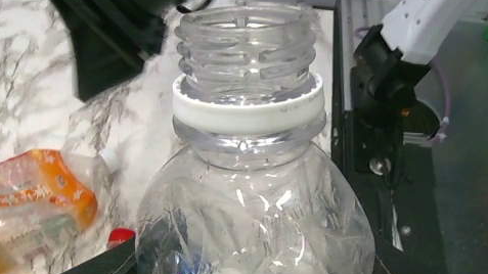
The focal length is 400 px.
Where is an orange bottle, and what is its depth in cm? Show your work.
Pixel: (20, 211)
Opposite edges: (14, 157), (51, 256)
Size in pixels = sqrt((51 - 14)^2 + (256 - 157)^2) = 106 px
True size: about 12.2 cm
Distance from the camera = focal length * true size / size in pixels = 400 * 12.2 / 106 = 46.0 cm
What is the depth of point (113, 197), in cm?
50.7
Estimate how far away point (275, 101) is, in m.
0.076
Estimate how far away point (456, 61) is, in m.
0.696
